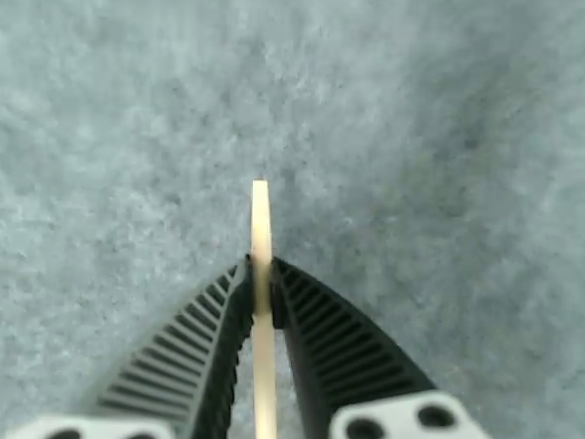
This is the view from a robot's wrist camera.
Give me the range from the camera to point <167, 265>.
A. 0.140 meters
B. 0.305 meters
A
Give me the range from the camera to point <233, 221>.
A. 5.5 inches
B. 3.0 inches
A
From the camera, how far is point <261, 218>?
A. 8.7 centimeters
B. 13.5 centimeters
B
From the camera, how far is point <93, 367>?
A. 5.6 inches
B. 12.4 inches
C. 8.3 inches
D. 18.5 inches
A
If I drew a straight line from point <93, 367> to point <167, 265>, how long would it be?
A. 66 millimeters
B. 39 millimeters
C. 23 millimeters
B
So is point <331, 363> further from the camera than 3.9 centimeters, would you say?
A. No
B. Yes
B
